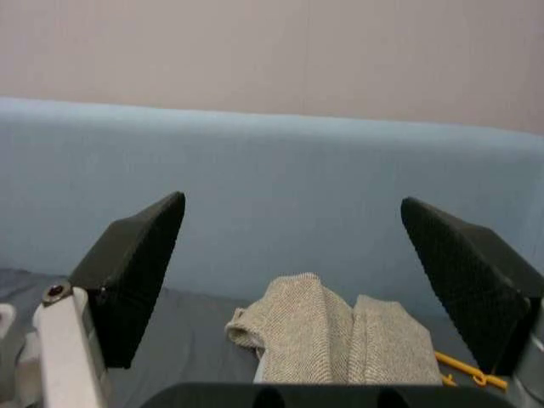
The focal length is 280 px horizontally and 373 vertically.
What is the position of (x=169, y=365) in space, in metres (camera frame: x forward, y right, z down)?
(0.510, -0.185, 0.222)

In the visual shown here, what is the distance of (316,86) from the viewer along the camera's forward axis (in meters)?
0.800

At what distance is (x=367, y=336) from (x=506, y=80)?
0.715 m

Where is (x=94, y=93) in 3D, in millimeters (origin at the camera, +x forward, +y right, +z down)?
(854, -544, -261)

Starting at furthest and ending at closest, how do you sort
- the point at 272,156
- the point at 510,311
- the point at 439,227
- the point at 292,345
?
the point at 272,156 → the point at 292,345 → the point at 439,227 → the point at 510,311

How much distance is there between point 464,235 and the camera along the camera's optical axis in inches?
3.67

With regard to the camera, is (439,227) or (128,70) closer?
(439,227)

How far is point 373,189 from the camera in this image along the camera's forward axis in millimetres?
699

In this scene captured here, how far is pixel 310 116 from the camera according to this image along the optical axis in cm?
82.0

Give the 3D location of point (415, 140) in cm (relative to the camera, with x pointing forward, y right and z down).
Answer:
(68.4, 36.2, -12.1)

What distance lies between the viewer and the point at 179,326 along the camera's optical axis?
60.6 cm

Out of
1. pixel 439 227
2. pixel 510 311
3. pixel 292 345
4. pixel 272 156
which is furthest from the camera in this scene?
pixel 272 156

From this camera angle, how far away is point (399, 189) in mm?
694

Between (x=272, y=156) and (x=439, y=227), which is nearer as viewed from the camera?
(x=439, y=227)

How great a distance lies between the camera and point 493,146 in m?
0.667

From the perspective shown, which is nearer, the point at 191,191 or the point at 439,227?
the point at 439,227

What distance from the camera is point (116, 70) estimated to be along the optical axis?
2.734 feet

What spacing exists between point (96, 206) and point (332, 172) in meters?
0.652

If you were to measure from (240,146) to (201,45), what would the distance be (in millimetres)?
277

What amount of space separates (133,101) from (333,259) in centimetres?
69.7

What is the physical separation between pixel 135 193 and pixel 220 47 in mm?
392

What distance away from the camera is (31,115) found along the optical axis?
756mm

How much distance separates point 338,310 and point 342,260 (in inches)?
8.43
